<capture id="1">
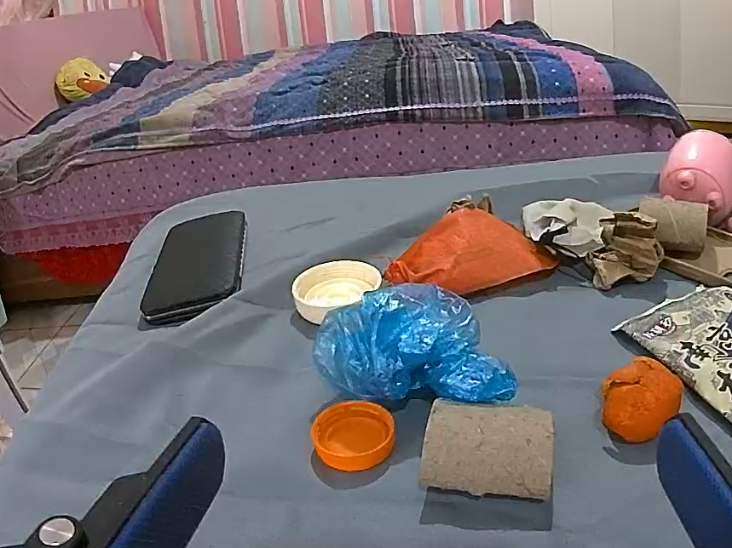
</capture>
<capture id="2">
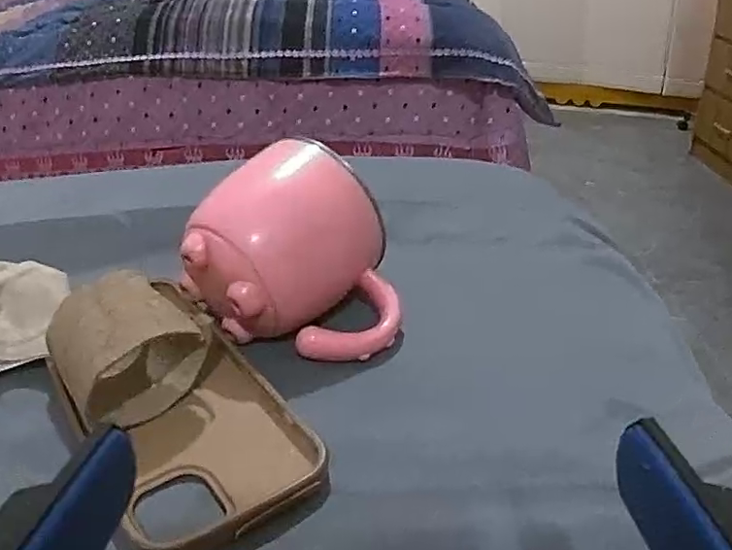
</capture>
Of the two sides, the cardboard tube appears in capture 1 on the right.
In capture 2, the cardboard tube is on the left.
